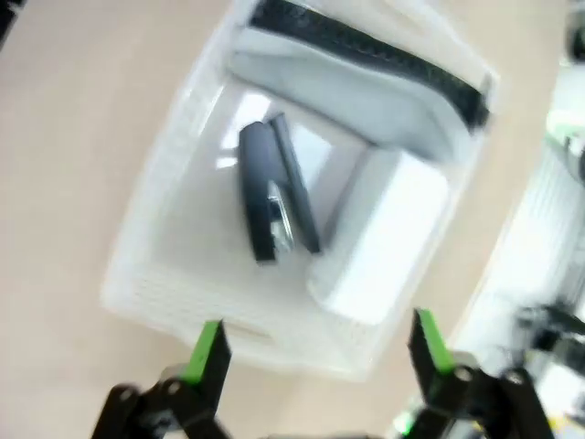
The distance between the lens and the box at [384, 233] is 23.0 centimeters.
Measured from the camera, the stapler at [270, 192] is 25.0 centimeters away.
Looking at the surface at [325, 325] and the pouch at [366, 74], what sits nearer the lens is the pouch at [366, 74].
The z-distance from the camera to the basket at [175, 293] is 25.5 centimeters.
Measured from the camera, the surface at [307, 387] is 33.5 centimeters away.
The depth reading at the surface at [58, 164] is 22.7 centimeters.
